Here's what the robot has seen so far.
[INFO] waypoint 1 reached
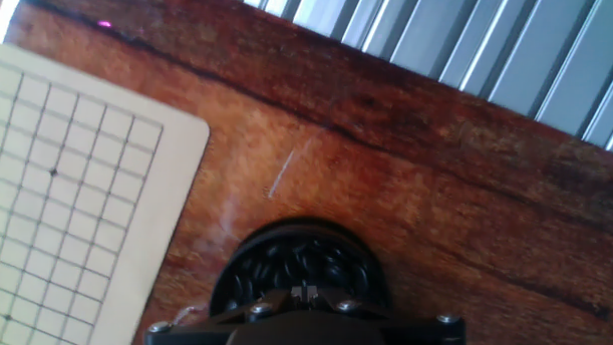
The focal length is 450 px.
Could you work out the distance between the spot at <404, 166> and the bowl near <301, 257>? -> ~108 millimetres
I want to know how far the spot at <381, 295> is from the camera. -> 316 millimetres from the camera.
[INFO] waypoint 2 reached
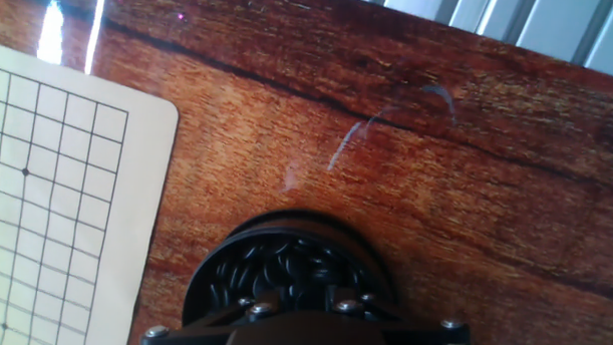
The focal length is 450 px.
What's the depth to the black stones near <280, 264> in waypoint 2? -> About 269 millimetres from the camera.
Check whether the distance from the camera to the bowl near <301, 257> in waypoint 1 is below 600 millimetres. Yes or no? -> yes
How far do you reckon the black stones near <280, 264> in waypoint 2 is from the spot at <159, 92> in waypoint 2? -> Looks like 143 millimetres.
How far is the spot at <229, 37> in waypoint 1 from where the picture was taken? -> 350 millimetres from the camera.
